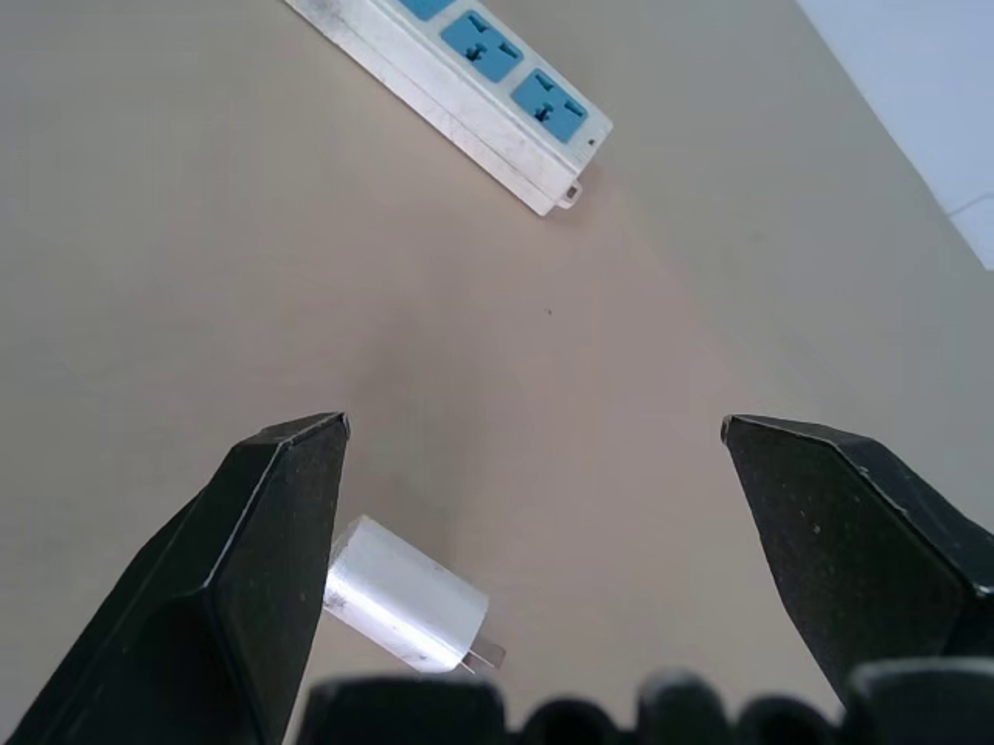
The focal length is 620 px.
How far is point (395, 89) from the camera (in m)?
0.259
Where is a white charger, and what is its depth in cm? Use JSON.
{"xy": [406, 596], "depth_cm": 17.0}
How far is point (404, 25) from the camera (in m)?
0.237
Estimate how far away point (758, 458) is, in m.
0.092
